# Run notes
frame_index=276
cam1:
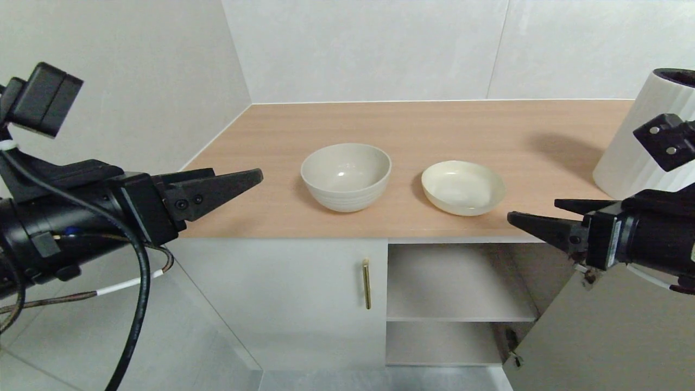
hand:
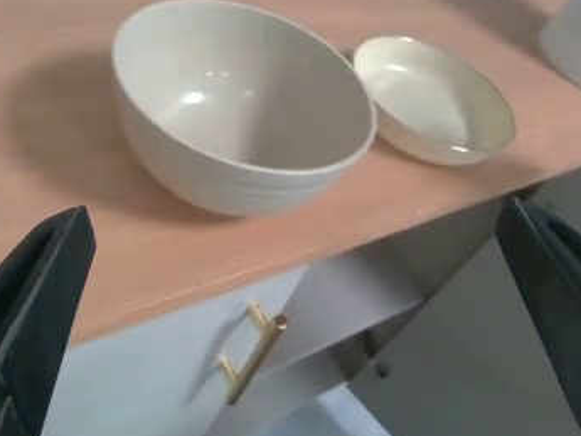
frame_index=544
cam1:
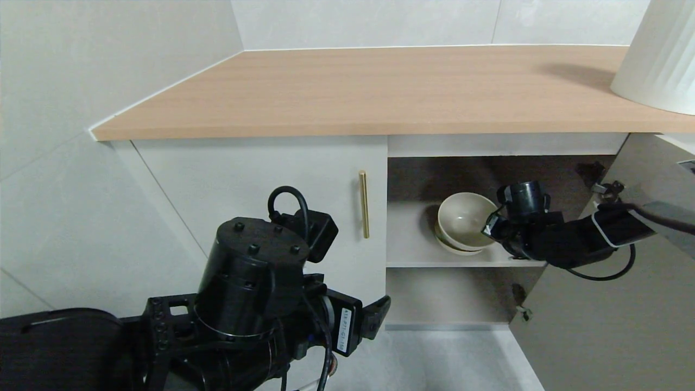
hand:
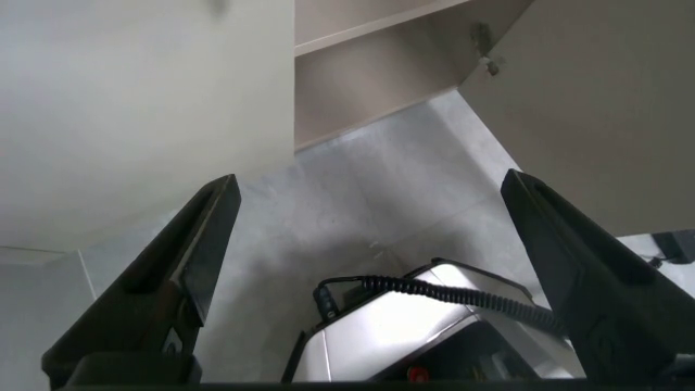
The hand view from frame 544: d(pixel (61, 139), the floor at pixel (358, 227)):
562 mm
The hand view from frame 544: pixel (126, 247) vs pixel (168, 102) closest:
Pixel (168, 102)
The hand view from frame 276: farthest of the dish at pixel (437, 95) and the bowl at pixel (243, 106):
The dish
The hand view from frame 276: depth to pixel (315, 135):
322 mm
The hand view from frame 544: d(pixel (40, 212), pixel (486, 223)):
801 mm
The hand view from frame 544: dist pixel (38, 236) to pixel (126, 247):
227 mm
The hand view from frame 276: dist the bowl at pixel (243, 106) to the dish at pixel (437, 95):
209 mm
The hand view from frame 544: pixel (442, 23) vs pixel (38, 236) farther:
Pixel (442, 23)
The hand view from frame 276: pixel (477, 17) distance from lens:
616 mm
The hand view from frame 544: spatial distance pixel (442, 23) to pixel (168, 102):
620 mm
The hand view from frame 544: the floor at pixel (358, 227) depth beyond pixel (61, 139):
484 mm
